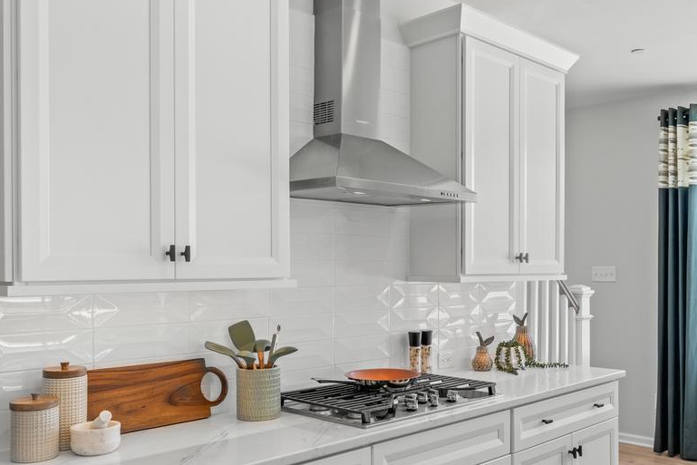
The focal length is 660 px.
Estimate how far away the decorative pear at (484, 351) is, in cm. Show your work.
Opposite edges: (488, 336), (481, 372)
True span ≈ 18.9 cm
Span in the image = √((488 − 481)² + (372 − 336)²) = 37 px
Depth = focal length × true span / span in the image = 660 × 18.9 / 37 = 337.1 cm
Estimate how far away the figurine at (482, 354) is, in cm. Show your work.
Opposite edges: (480, 332), (477, 372)
True span ≈ 20.4 cm
Span in the image = √((480 − 477)² + (372 − 332)²) = 40 px
Depth = focal length × true span / span in the image = 660 × 20.4 / 40 = 336.6 cm
